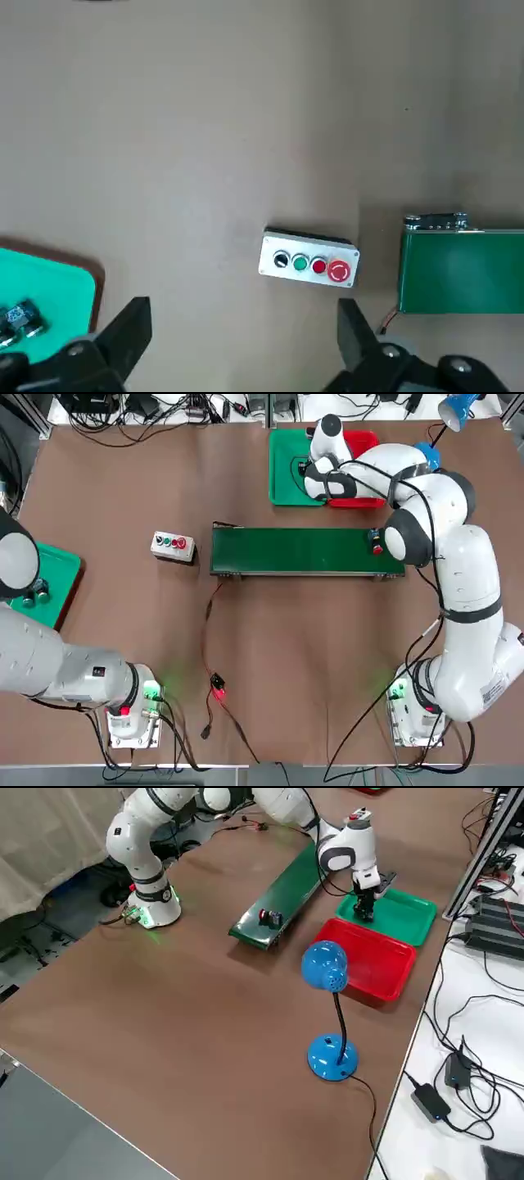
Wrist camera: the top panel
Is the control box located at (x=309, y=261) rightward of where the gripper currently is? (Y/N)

Y.

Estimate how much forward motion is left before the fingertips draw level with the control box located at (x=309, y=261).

About 387 millimeters.

